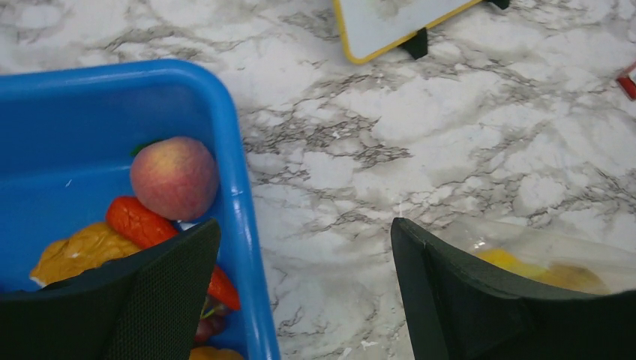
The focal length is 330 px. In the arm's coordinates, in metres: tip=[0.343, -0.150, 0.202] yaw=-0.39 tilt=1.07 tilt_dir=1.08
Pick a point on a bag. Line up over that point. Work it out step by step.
Bag: pixel (555, 247)
Spot straight below the gripper: (277, 235)
Error right in the picture ≈ 0.333 m
Error up in the picture ≈ -0.016 m
Picture right, in the arm's axes = (cos(yaw), sin(yaw)) = (cos(-0.39), sin(-0.39)) = (0.925, -0.380)
Picture up, in the arm's axes = (-sin(yaw), cos(yaw)) = (0.380, 0.925)
Move = error right × picture right + error up × picture up = 0.333 × (0.925, -0.380) + (-0.016) × (0.380, 0.925) = (0.302, -0.141) m
Target = tip + move = (0.343, -0.150) + (0.302, -0.141) = (0.645, -0.291) m
Distance to move = √(0.302² + (-0.141)²) = 0.333 m
Lined up before the move (within 0.02 m)? 0.333 ≥ 0.02, so no
